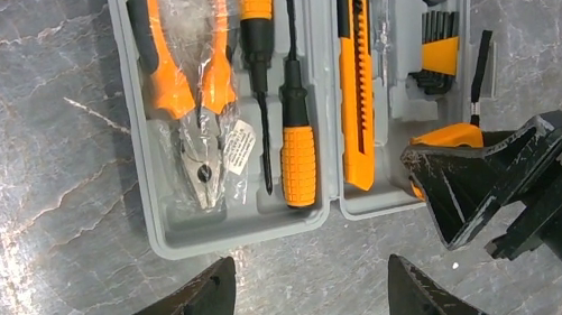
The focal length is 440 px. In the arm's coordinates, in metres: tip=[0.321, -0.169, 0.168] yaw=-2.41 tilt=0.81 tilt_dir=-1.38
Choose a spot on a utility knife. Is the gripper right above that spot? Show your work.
Utility knife: pixel (356, 87)
Going straight down, the gripper lands at: (203, 203)
Error right in the image ≈ 0.105 m
Error up in the image ≈ 0.072 m
Image right, in the arm's axes = (cos(yaw), sin(yaw)) = (cos(-2.41), sin(-2.41)) = (-0.744, -0.668)
Image up, in the arm's axes = (-sin(yaw), cos(yaw)) = (0.668, -0.744)
Move = error right · image right + error up · image up = 0.105 · (-0.744, -0.668) + 0.072 · (0.668, -0.744) = (-0.030, -0.124) m
Target = tip + move = (0.321, -0.169) + (-0.030, -0.124) = (0.291, -0.293) m
Distance to move = √((-0.030)² + (-0.124)²) = 0.128 m
Lined up (within 0.02 m)? 0.128 ≥ 0.02, so no
